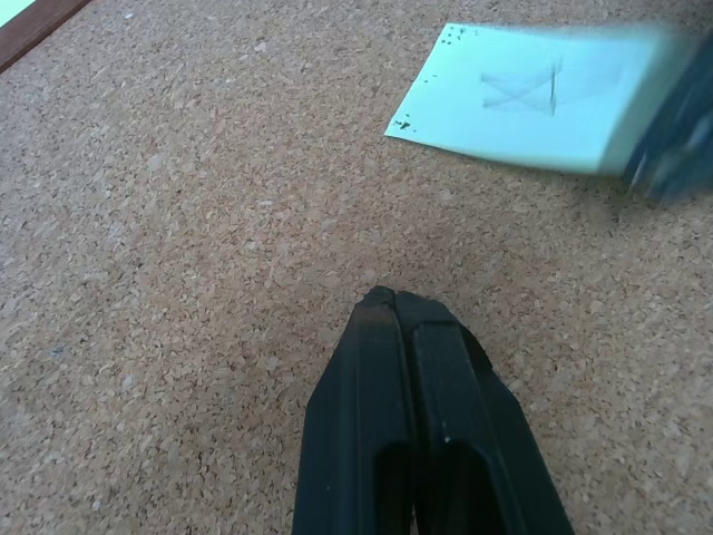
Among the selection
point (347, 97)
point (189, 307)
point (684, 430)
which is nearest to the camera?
point (684, 430)

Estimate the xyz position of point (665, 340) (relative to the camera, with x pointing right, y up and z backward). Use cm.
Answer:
(6.9, -1.6, -9.8)

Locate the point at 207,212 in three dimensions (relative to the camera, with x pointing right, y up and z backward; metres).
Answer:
(-0.042, 0.016, -0.124)

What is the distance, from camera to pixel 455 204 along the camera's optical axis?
0.383 feet

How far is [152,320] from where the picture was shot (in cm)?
11.3

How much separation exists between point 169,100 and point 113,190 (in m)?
0.036

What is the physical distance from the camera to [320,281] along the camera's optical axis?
0.368 feet

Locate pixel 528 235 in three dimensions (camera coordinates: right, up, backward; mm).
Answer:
(43, 9, -111)

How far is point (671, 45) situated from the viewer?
0.427 ft

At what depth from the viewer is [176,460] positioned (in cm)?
9.9

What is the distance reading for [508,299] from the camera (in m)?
0.105

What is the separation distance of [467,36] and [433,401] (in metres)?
0.126

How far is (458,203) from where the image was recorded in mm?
117

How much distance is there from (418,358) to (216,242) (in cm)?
7.4

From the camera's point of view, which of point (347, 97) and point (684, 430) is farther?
point (347, 97)

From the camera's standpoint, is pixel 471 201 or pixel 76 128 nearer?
pixel 471 201

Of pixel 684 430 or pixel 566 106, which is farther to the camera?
pixel 566 106

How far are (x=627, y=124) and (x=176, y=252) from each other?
129 millimetres

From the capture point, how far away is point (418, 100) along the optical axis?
132 mm

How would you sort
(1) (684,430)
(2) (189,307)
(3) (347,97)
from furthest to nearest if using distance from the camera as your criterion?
1. (3) (347,97)
2. (2) (189,307)
3. (1) (684,430)

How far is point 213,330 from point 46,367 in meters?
0.044

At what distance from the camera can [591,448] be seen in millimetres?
91

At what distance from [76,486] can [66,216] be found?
0.075 meters
